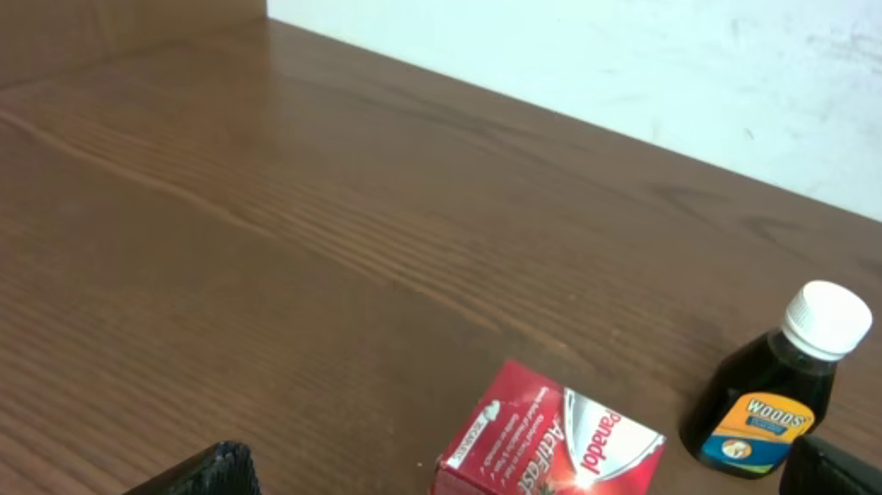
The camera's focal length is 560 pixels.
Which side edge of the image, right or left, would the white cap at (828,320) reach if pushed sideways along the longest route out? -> Left
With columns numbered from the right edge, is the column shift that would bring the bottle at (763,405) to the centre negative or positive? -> Positive
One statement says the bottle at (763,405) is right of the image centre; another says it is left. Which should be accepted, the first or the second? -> The first
